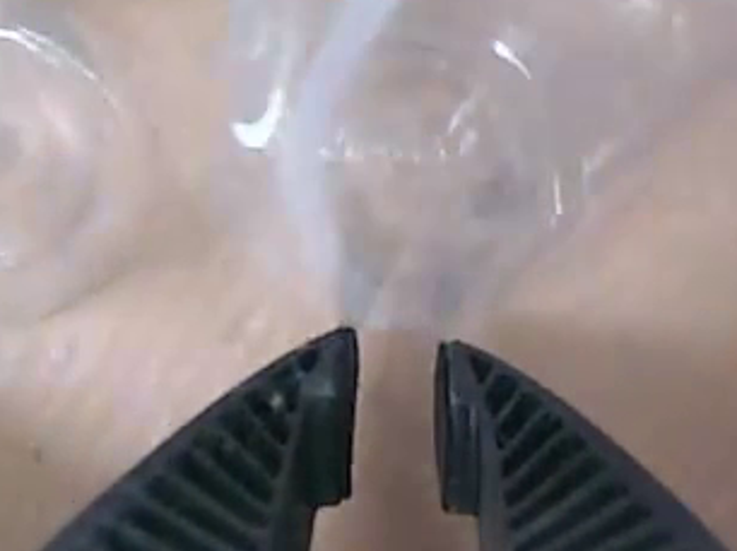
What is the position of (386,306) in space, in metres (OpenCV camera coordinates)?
(0.003, 0.005, 0.167)

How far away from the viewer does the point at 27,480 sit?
166 mm

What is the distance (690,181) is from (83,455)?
10.2cm

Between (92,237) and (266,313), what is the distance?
27 millimetres

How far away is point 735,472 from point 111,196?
0.350ft

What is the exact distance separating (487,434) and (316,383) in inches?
0.79

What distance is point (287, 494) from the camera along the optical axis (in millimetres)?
109

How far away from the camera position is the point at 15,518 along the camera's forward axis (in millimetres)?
166

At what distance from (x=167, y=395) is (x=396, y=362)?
0.111 ft

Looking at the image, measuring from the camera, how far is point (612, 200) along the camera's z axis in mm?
171

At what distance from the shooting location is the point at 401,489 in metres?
0.169

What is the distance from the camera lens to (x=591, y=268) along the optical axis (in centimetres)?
17.2

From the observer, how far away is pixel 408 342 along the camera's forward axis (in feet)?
0.549

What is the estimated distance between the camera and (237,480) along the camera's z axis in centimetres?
11.0

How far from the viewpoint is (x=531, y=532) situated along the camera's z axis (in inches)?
3.96

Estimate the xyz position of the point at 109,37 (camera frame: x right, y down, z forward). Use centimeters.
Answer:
(-3.8, -3.5, 16.2)

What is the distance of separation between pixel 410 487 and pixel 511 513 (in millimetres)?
66

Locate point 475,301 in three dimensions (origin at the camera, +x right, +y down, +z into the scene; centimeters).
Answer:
(1.7, 0.4, 16.8)
